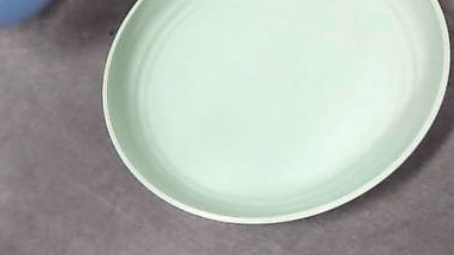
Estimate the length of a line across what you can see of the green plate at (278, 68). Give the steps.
Physical size ≈ 19.5 cm
Opposite edges: (105, 74), (447, 74)
Apparent size = 447 - 105 = 342 px
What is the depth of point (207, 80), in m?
0.35
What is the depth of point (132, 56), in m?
0.36
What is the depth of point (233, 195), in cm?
31.4
